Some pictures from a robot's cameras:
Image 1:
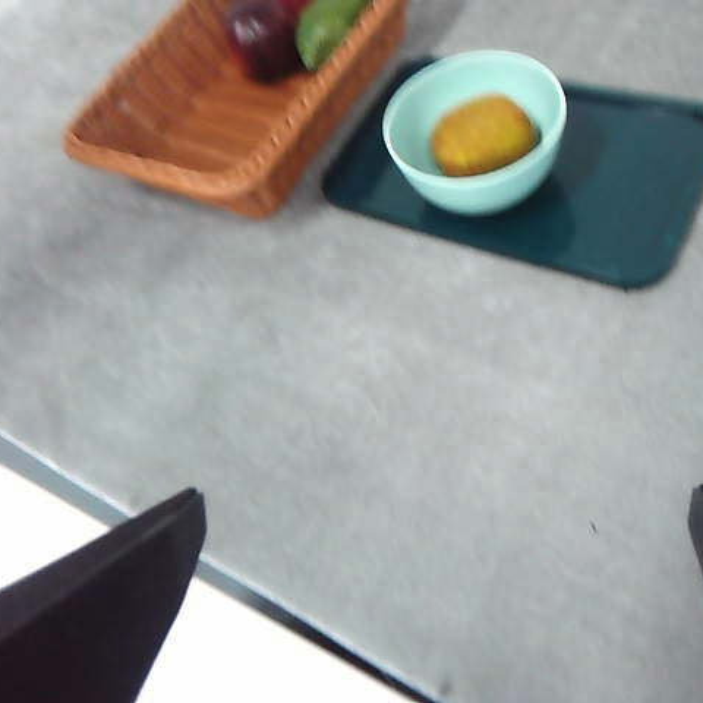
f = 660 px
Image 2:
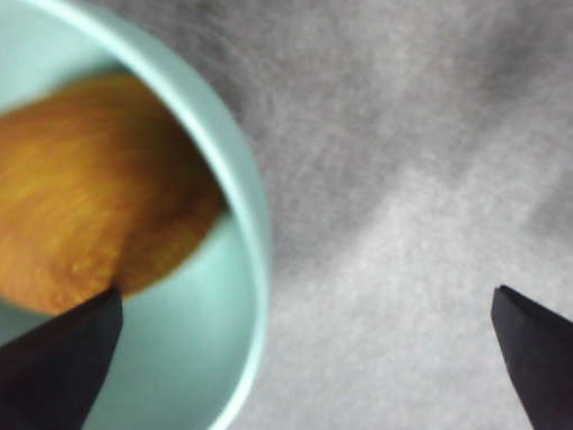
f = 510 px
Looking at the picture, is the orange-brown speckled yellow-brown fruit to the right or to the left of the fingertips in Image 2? left
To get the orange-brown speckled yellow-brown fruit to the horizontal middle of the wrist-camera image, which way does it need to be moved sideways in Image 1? left
